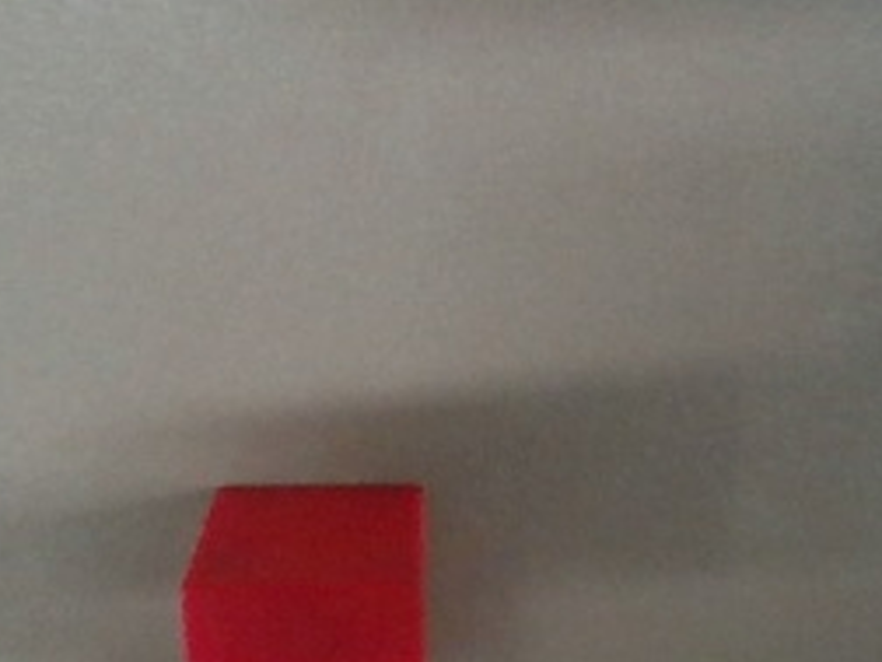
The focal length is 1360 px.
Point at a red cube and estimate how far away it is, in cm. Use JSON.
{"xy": [309, 642], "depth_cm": 18.8}
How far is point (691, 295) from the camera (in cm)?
21.3
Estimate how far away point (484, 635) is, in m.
0.229
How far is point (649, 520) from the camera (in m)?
0.224
